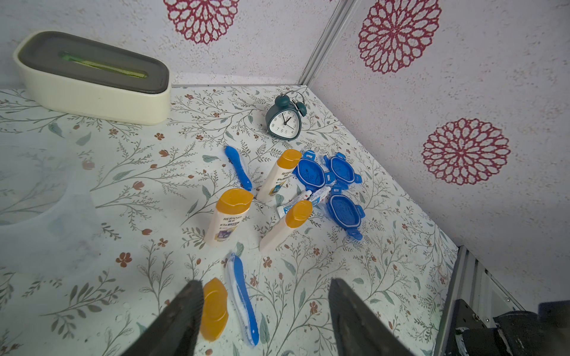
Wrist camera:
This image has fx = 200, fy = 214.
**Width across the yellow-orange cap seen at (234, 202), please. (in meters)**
~0.034 metres.

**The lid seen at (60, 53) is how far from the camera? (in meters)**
~0.296 metres.

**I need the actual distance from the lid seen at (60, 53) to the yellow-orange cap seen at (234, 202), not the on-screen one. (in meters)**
~0.345 metres.

